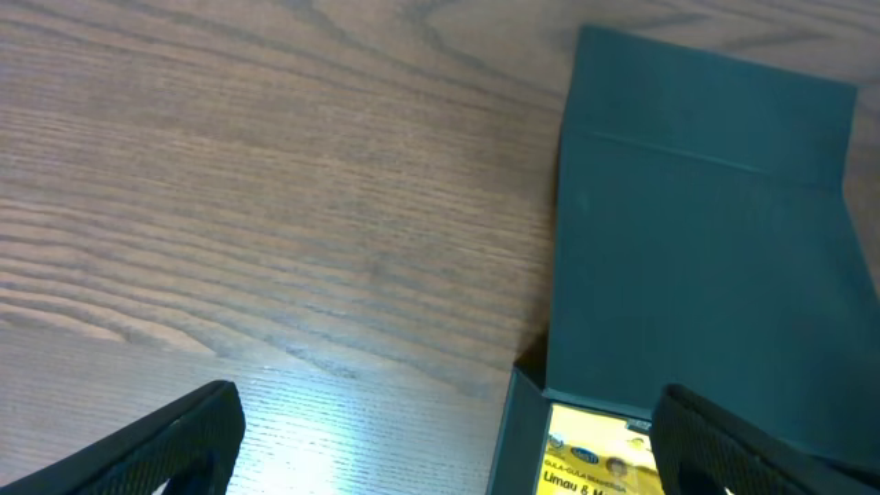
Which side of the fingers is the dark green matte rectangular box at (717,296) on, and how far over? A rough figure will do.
Right: 16 centimetres
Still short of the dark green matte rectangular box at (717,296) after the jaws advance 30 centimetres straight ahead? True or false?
False
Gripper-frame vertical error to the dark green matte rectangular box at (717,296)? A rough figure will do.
Down: 6 centimetres
